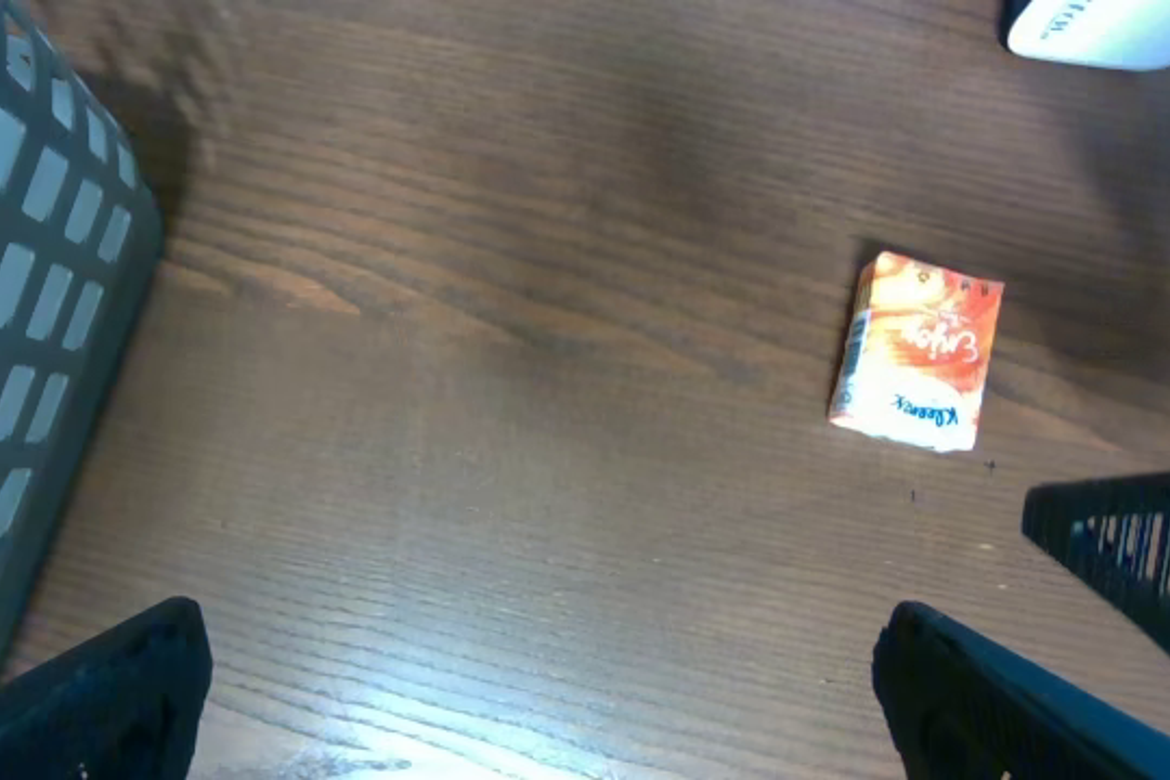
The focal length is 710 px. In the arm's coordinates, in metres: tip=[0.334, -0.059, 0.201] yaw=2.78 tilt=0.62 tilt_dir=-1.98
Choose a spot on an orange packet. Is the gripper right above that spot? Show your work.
Orange packet: at (911, 382)
Spot straight below the gripper: (519, 552)
Gap right in the picture ≈ 0.162 m
Gap up in the picture ≈ 0.072 m
Picture right, in the arm's axes = (cos(yaw), sin(yaw)) = (cos(2.78), sin(2.78)) = (-0.935, 0.354)
Picture up, in the arm's axes = (-sin(yaw), cos(yaw)) = (-0.354, -0.935)
Move = gap right × picture right + gap up × picture up = 0.162 × (-0.935, 0.354) + 0.072 × (-0.354, -0.935) = (-0.177, -0.010) m
Goal = tip + move = (0.334, -0.059) + (-0.177, -0.010) = (0.157, -0.069) m
Length of the move = √((-0.177)² + (-0.010)²) = 0.177 m
Lined up (within 0.02 m)? 0.177 ≥ 0.02, so no
